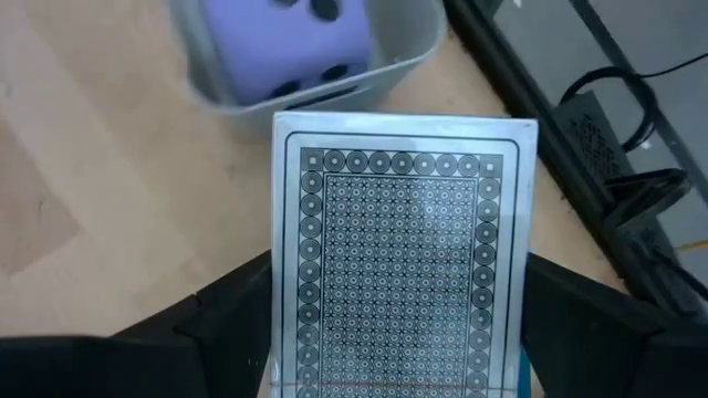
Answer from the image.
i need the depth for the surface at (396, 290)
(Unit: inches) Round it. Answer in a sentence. It's roughly 4 in from the lens.
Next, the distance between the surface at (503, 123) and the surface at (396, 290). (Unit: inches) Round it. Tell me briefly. ~2 in
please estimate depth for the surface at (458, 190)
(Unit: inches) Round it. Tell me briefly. About 4 in.
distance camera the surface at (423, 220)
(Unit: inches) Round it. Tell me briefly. Close to 4 in.
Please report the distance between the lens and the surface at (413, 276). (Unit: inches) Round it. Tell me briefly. 4 in, roughly.
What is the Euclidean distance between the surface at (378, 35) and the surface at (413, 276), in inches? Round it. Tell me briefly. Looks like 9 in.
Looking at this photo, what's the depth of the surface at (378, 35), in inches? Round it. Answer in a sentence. Its depth is about 10 in.
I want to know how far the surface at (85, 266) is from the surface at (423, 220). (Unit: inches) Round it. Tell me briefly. Estimated: 9 in.
